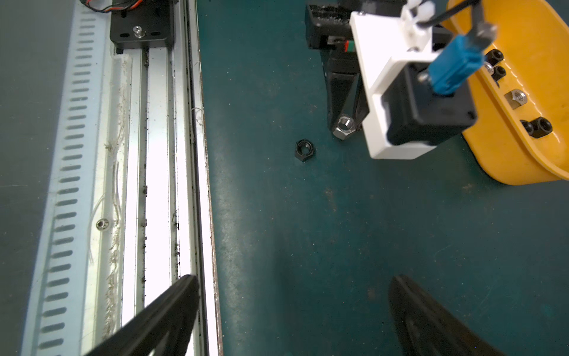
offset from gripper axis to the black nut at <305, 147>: 0.6 inches to the right and 0.2 inches up.
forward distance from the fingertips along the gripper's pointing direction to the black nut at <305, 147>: 6.7 inches.
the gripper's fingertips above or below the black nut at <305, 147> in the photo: Below.
